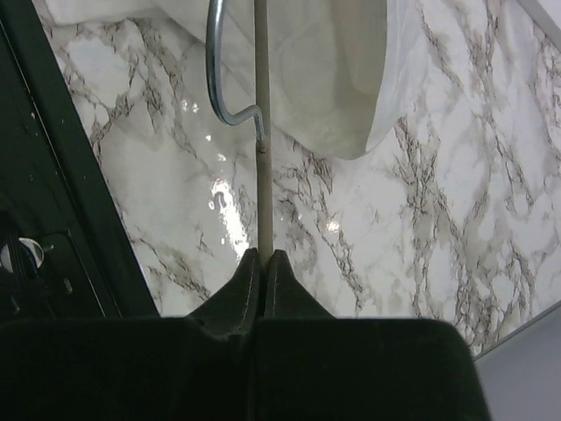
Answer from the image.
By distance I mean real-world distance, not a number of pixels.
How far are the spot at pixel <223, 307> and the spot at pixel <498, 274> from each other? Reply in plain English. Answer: The 3D distance between the spot at pixel <223, 307> and the spot at pixel <498, 274> comes to 0.517m.
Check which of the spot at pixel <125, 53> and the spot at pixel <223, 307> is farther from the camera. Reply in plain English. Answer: Between the spot at pixel <125, 53> and the spot at pixel <223, 307>, the one lying at greater depth is the spot at pixel <125, 53>.
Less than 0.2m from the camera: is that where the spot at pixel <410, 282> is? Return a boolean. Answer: False
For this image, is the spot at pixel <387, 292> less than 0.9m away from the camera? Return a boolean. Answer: True
